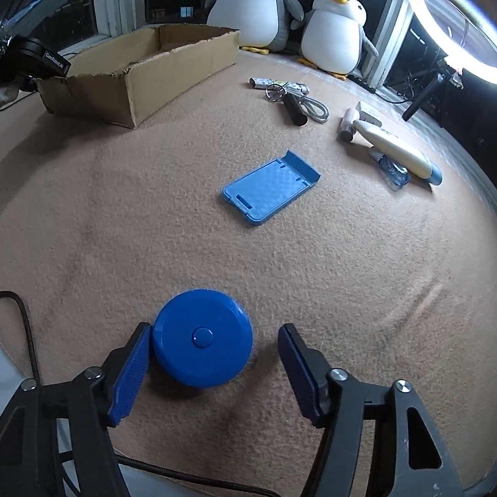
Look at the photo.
With the gripper fingers opening to 10 centimeters, is the blue round disc narrow enough to fit between them?
[A] Yes
[B] No
[A]

Which side of the image would the box at (121, 80) move toward on its way to the blue round disc, the left or the right?
[A] left
[B] right
[B]

On the screen, to get to the blue round disc, which vertical direction does the box at (121, 80) need to take?
[A] down
[B] up
[A]

